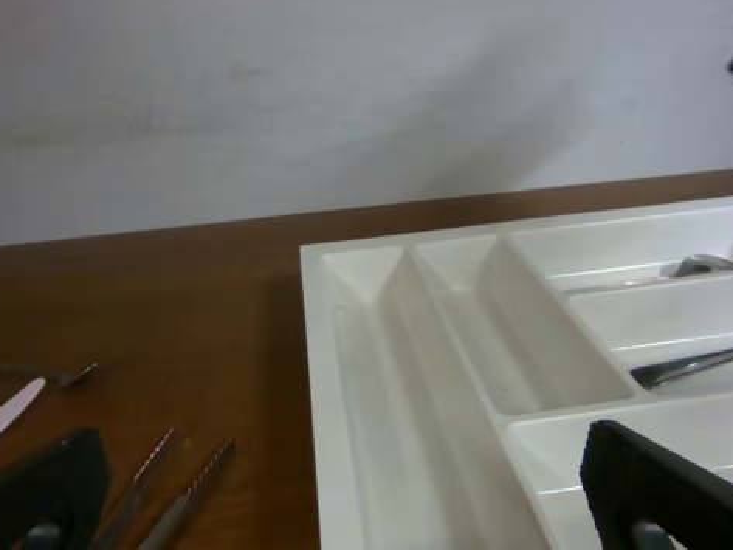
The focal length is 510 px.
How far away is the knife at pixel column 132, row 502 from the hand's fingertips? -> 24.5 centimetres
